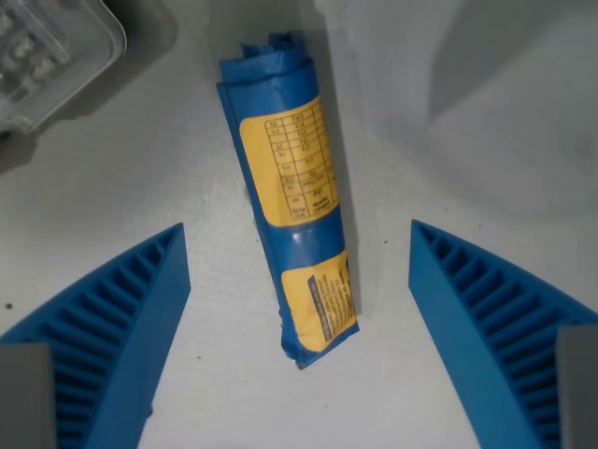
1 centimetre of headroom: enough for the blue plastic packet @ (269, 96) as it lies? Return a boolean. false
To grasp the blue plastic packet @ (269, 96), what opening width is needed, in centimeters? about 3.8 centimetres
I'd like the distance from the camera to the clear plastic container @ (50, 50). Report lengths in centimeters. about 21.6 centimetres
